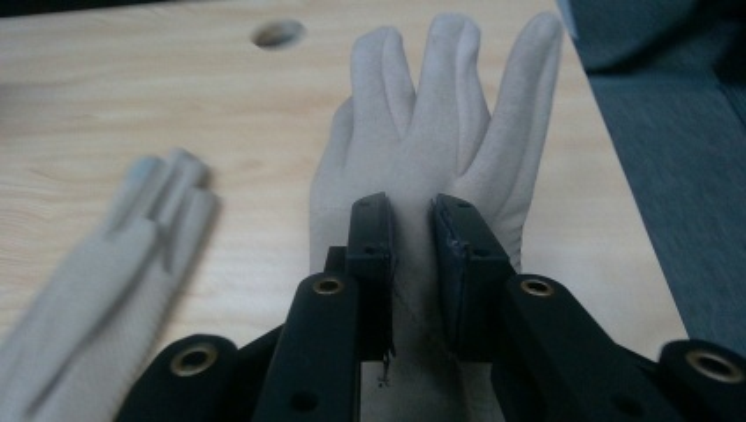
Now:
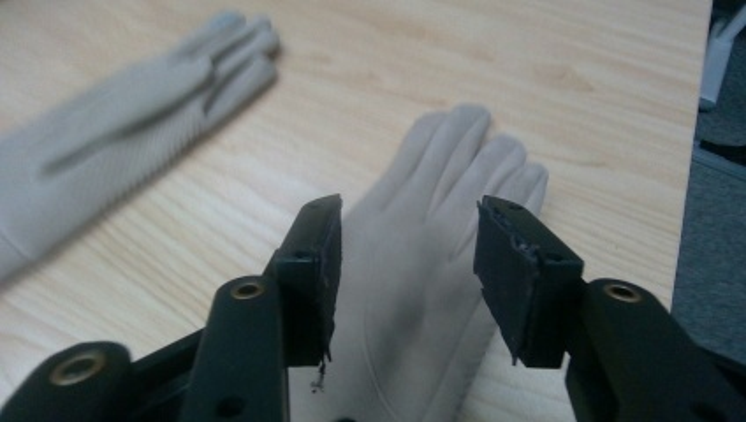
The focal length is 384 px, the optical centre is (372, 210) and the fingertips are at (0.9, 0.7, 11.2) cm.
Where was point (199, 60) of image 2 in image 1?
[138, 221]
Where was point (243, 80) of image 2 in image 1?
[190, 221]
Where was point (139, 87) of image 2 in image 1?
[91, 277]
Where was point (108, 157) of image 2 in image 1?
[89, 365]
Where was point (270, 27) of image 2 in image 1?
[190, 156]
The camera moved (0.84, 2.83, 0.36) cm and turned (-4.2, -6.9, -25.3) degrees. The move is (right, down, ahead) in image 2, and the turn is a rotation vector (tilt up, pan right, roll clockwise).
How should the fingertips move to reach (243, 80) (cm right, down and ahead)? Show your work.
In image 1: (190, 221)
Lens distortion: small
With the camera's turn undone = (190, 221) rotated by (4.2, 6.9, 25.3) degrees = (259, 128)
Disparity in y = 128 − 80 = 48 px
Pixels from centre = 128 − 210 = -82 px
Depth = (focal length × move down − pixels from centre × move ahead) / disparity = (384 × 2.83 − (-82) × 0.36) / 48 = (1086.72 − (-29.52)) / 48 = 1116.24 / 48 = 23.3 cm
Right of the camera = (x − centre x) × depth / focal length = (243 − 372) × 23.3 / 384 = -7.8 cm
Down from the camera = (y − centre y) × depth / focal length = (80 − 210) × 23.3 / 384 = -7.9 cm
From the fingertips = (right, down, depth) − fingertips = (-7.8, -7.9, 23.3) − (0.9, 0.7, 11.2) = (-8.7, -8.6, 12.1) cm
Is that point where the fingertips would close? no
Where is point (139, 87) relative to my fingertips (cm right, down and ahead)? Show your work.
In image 1: (91, 277)
Lens distortion: small
With the camera's turn undone = (91, 277) rotated by (4.2, 6.9, 25.3) degrees = (159, 138)
Disparity in y = 138 − 87 = 51 px
Pixels from centre = 138 − 210 = -72 px
Depth = (focal length × move down − pixels from centre × move ahead) / disparity = (384 × 2.83 − (-72) × 0.36) / 51 = (1086.72 − (-25.92)) / 51 = 1112.64 / 51 = 21.8 cm
Right of the camera ≈ -13.4 cm
Down from the camera ≈ -7.1 cm
From the fingertips = (right, down, depth) − fingertips = (-13.4, -7.1, 21.8) − (0.9, 0.7, 11.2) = (-14.3, -7.8, 10.6) cm
Is that point where the fingertips would close? no
